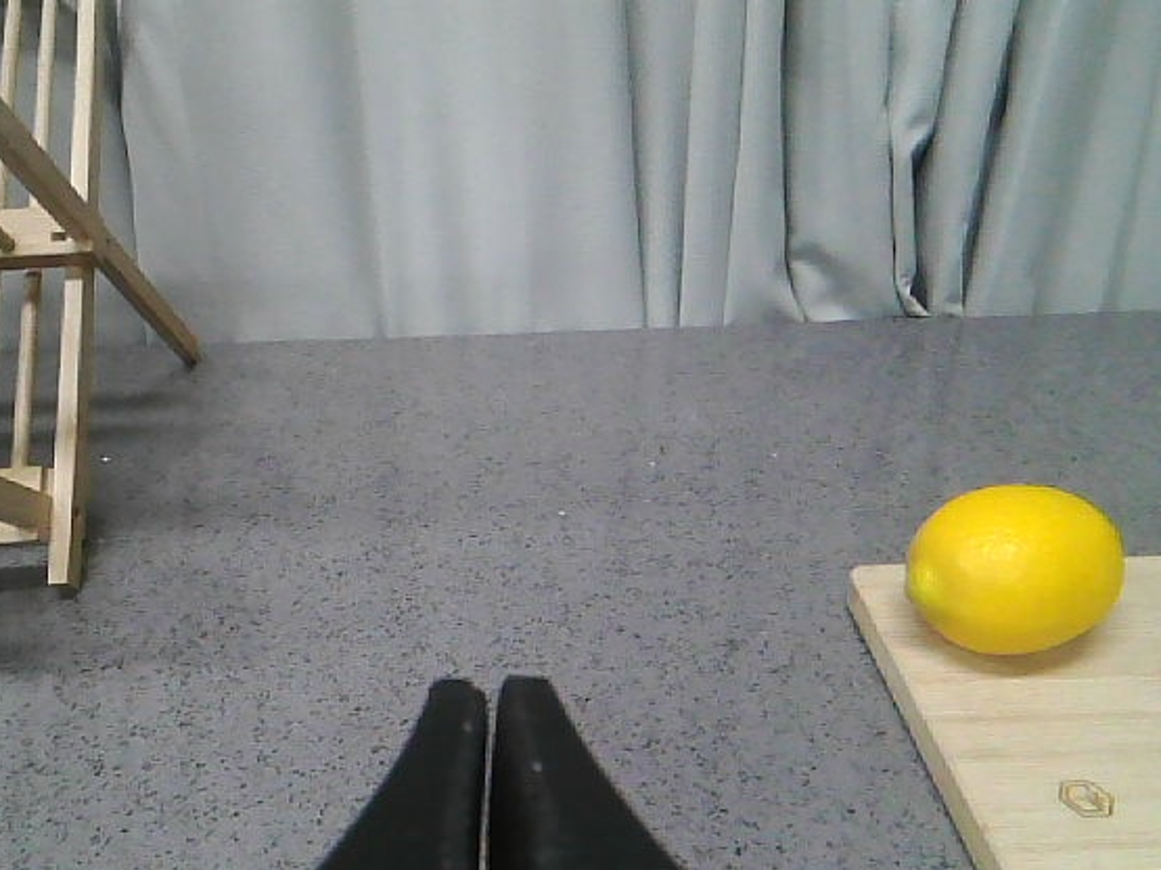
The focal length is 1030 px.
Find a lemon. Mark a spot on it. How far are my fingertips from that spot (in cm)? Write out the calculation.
Where the fingertips would meet: pixel (489, 753), depth ≈ 11.6 cm
Lemon: pixel (1015, 569), depth ≈ 38.8 cm
Ahead = object depth - fingertip depth = 38.8 - 11.6 = 27.2 cm
Right of the fingertips ≈ 19.5 cm
Down from the fingertips ≈ 0.8 cm
Straight-line distance = √(ahead² + right² + down²) = √(27.2² + 19.5² + 0.8²) = 33.5 cm
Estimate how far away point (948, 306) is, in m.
0.763
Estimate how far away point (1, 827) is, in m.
0.392
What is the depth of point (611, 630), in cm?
47.4
